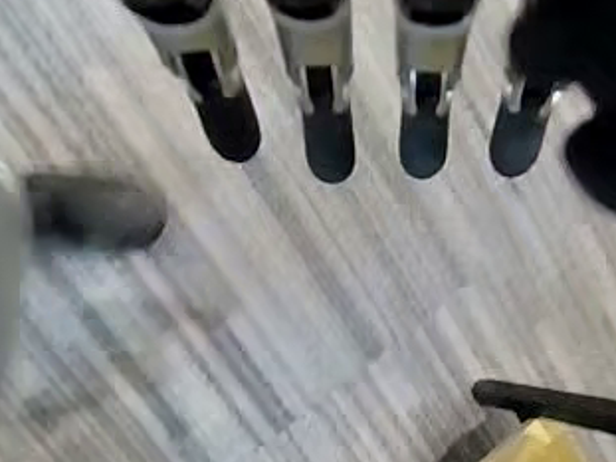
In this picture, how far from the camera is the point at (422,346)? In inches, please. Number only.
28.1

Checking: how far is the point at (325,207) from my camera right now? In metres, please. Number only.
0.698

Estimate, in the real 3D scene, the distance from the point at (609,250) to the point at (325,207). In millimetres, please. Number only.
411

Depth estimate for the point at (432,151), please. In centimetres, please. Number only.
18.7

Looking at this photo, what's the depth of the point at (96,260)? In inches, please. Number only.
24.4

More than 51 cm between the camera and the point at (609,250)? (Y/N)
Y.

